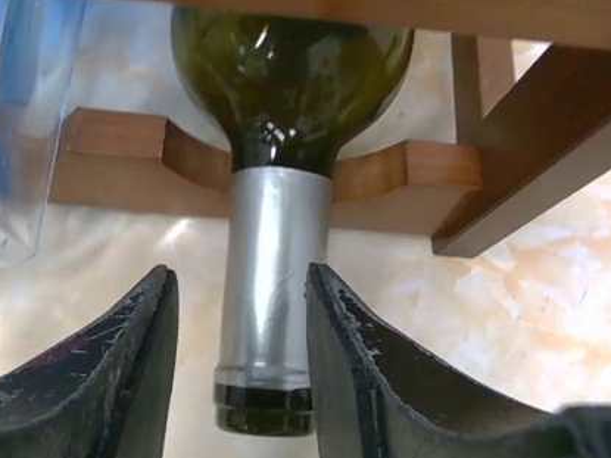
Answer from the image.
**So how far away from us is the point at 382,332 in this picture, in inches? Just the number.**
4

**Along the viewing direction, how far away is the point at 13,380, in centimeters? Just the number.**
8

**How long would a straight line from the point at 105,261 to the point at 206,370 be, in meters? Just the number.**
0.05

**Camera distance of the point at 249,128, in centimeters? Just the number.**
17

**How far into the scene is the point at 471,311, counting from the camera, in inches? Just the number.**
9

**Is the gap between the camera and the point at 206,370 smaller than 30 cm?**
yes

